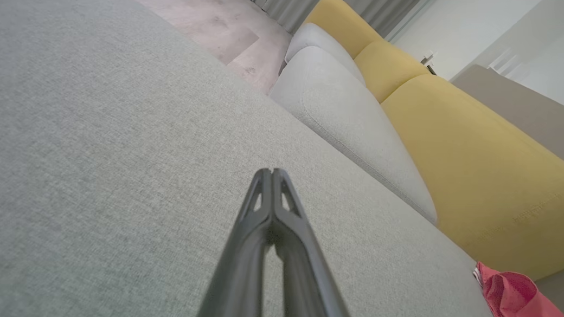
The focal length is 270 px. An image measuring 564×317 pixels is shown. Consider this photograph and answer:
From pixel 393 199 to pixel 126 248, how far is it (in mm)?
431

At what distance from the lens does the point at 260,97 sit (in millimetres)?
402

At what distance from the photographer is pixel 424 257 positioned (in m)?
0.368

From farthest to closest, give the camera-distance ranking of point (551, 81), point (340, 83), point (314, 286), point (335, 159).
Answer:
1. point (551, 81)
2. point (340, 83)
3. point (335, 159)
4. point (314, 286)

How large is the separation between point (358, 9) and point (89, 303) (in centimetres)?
378.1

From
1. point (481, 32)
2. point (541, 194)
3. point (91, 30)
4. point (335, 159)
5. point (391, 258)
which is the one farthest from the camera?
point (481, 32)

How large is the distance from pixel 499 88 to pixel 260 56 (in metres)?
1.437

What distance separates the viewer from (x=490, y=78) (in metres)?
1.502

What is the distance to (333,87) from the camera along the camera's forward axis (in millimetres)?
879

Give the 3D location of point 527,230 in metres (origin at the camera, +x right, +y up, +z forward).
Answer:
(0.641, -0.187, 0.693)

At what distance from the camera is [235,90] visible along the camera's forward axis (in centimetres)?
35.4

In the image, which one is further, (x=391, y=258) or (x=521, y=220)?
(x=521, y=220)

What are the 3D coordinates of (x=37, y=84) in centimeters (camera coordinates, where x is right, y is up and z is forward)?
(-16.7, 5.0, 16.6)

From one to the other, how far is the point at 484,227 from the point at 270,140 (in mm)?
751

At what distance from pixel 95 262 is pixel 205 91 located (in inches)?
8.33

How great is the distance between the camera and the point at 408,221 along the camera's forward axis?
0.428m

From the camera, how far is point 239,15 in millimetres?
2285

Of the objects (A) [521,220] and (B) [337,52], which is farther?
(B) [337,52]

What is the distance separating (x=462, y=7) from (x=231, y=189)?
2.833 m

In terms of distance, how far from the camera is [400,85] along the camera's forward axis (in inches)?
65.25

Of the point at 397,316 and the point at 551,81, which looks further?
the point at 551,81

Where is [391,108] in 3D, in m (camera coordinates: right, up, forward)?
(0.625, 0.288, 1.538)

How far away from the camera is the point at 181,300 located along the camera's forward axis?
0.142 m
